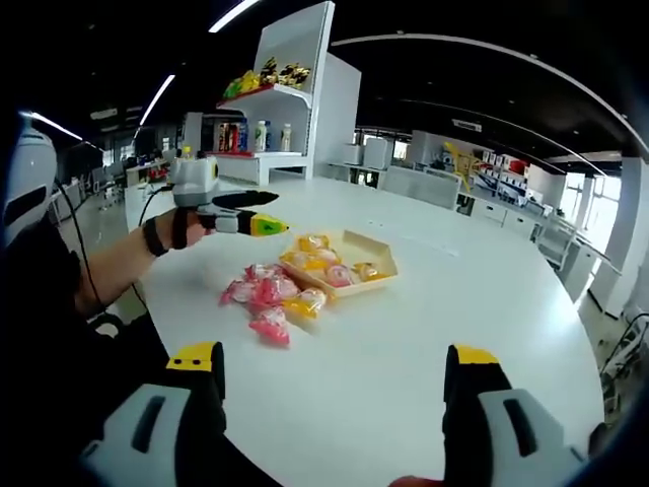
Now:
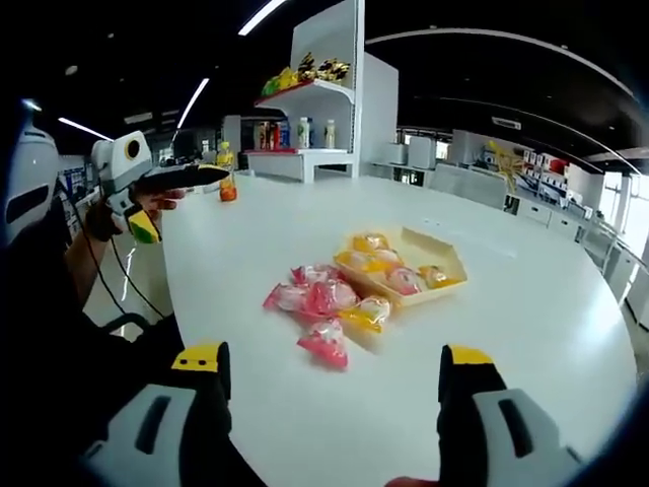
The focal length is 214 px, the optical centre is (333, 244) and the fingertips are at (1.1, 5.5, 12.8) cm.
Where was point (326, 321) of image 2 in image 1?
[271, 309]
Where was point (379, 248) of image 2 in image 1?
[320, 247]
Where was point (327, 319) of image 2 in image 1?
[272, 307]
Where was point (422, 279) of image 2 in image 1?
[356, 274]
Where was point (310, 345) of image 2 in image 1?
[258, 327]
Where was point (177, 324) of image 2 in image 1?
[152, 320]
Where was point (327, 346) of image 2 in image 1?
[272, 328]
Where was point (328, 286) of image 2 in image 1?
[273, 281]
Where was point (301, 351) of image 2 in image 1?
[251, 332]
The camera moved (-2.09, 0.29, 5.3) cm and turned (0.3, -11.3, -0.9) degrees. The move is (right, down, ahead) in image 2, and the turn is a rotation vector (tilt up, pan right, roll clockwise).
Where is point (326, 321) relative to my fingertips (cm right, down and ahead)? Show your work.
In image 1: (271, 309)
Lens distortion: small
With the camera's turn undone = (271, 309) rotated by (-0.3, 11.3, 0.9) degrees = (314, 307)
Parallax in y = 307 - 321 = -14 px
Pixels from centre = 307 - 244 = 63 px
Depth = (focal length * move down - pixels from centre * move ahead) / parallax = (214 * 0.29 - 63 * 5.3) / (-14) = (62.06 - 333.9) / (-14) = -271.84 / (-14) = 19.4 cm
Right of the camera ~ -0.7 cm
Down from the camera ~ 7.4 cm
Offset = (right, down, depth) - fingertips = (-0.7, 7.4, 19.4) - (1.1, 5.5, 12.8) = (-1.8, 1.9, 6.6) cm
Would closing now pinch that exact spot? no
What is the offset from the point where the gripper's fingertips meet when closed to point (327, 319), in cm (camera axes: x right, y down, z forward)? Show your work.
In image 1: (272, 307)
Lens distortion: too large to triangulate
Estimated depth ~ 20.7 cm
Right of the camera ~ -0.7 cm
Down from the camera ~ 7.6 cm
Offset = (right, down, depth) - fingertips = (-0.7, 7.6, 20.7) - (1.1, 5.5, 12.8) = (-1.8, 2.1, 7.9) cm
Would closing now pinch that exact spot? no
